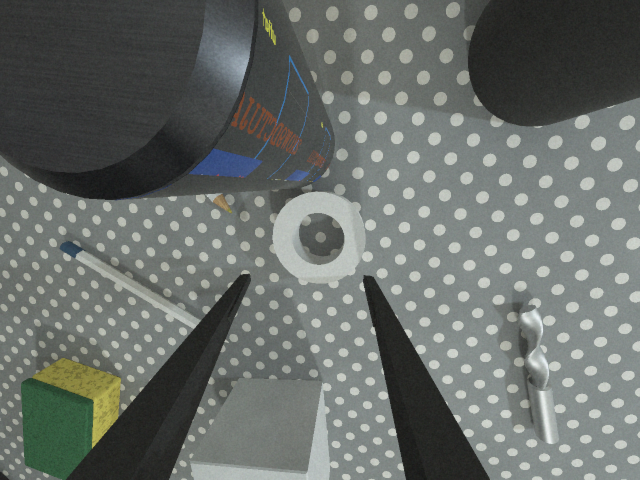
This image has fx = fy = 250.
1. What depth would a depth sensor at the camera report for the box near (267, 434)? No need to be exact. Spell it out.
One hundred fifty-five millimetres.
2. the depth at point (259, 330)? No need to be exact. Spell it out.
One hundred ninety-three millimetres.
3. quick q: the can near (158, 98) under 77 millimetres from the cam? (yes/no)
Yes.
4. From where the camera is, is point (560, 477) the more distant one compared to point (574, 210)? (yes/no)
Yes.
